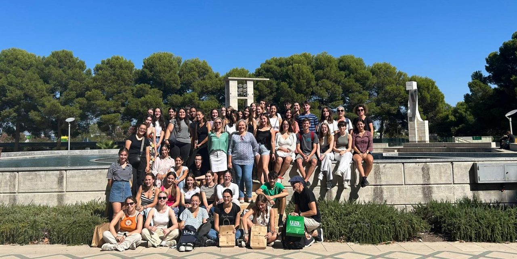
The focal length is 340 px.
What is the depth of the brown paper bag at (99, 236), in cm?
515.6
